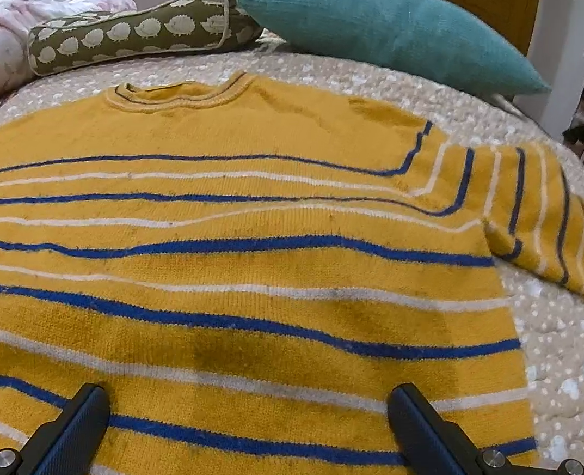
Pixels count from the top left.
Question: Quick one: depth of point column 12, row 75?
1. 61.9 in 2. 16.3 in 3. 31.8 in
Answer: 2.

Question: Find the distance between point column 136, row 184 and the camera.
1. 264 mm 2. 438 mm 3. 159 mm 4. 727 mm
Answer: 3.

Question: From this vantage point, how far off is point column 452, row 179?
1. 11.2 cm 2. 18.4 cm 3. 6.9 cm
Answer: 2.

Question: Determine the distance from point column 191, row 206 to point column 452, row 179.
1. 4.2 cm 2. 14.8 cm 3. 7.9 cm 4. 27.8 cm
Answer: 2.

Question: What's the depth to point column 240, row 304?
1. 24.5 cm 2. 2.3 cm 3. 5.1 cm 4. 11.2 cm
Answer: 4.

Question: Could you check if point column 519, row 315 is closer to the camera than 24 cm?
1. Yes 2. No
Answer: 1.

